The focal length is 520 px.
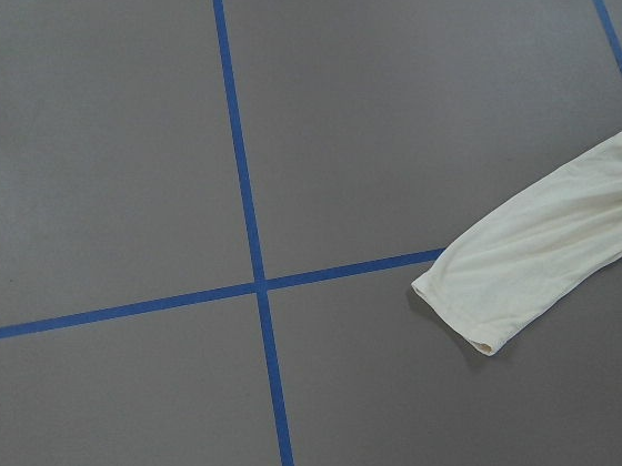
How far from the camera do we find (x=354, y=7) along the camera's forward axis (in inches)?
21.87

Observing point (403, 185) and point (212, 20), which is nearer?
point (403, 185)

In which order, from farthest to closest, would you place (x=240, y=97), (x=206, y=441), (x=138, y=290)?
(x=240, y=97) > (x=138, y=290) > (x=206, y=441)

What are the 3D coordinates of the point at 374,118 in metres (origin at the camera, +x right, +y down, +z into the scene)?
(0.064, -0.115, 0.519)

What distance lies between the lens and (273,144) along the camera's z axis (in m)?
0.515

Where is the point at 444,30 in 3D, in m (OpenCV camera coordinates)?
(0.140, -0.213, 0.544)

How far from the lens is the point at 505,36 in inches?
21.27

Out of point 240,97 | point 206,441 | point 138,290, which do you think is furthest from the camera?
point 240,97

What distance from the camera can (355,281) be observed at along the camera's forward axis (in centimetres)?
47.4

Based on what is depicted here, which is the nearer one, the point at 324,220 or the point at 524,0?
the point at 324,220

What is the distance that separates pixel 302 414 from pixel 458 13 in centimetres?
43.5

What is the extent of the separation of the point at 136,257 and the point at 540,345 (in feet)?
1.236

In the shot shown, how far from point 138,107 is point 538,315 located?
435 mm

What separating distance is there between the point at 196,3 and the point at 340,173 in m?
0.249

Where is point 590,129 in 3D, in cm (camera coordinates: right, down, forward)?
(27.7, -10.3, 50.8)

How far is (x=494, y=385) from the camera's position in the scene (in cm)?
44.5

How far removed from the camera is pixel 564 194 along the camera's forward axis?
1.597 feet

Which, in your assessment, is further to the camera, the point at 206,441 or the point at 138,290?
the point at 138,290

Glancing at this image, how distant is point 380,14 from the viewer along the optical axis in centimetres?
55.2

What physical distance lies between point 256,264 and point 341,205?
99mm

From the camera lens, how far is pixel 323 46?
21.41 inches

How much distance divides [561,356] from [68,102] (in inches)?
21.05

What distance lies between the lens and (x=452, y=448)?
1.417 ft
